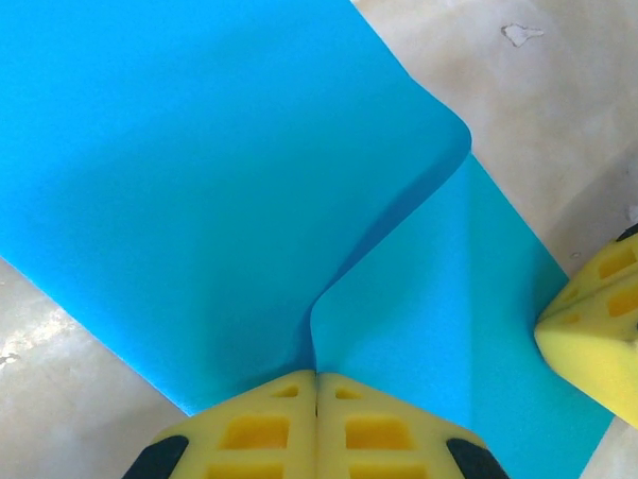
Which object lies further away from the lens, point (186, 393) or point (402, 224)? point (402, 224)
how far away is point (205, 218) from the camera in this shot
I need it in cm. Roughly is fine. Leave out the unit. 9
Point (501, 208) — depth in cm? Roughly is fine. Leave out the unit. 12
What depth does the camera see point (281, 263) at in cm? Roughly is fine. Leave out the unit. 10
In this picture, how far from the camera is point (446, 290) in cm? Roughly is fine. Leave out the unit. 11
